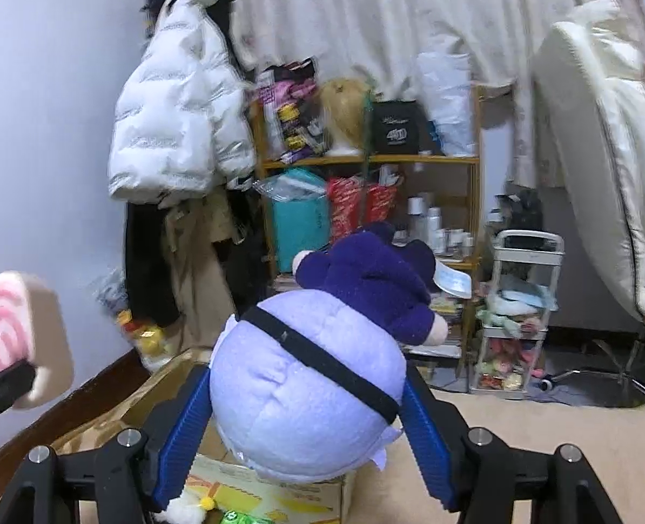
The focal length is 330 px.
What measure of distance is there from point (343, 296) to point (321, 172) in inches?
38.84

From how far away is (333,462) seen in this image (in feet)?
0.307

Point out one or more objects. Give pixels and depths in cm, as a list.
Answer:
- dark purple hat [368,279]: 11.9 cm

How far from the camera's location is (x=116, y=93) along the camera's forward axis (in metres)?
1.037

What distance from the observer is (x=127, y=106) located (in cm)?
71.8

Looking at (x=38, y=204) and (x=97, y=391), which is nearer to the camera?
(x=38, y=204)

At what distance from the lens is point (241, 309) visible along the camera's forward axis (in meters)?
1.216

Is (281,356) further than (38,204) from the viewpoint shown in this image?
No

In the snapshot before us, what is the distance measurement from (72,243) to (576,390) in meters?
1.897

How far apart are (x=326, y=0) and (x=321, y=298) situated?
1302mm

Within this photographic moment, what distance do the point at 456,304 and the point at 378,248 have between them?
1052mm

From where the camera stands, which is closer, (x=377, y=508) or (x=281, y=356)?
(x=281, y=356)

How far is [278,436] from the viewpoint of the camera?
0.292 feet

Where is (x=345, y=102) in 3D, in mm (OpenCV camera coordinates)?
(75, -494, 950)

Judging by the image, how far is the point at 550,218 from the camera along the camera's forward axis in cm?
103.7

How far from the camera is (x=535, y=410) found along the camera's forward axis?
0.402 meters

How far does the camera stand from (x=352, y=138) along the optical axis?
1001 millimetres

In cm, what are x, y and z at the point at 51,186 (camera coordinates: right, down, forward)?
(-92.7, -28.4, 84.8)
